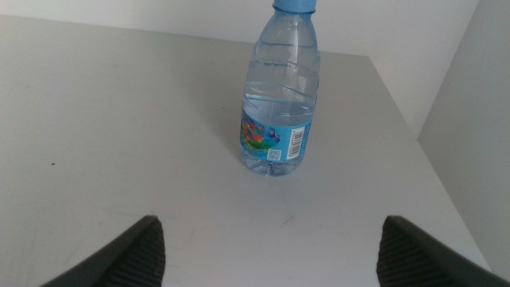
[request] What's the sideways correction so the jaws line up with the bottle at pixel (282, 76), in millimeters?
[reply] It comes to 14 mm to the right.
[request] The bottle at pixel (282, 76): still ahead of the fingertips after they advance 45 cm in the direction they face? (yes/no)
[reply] no
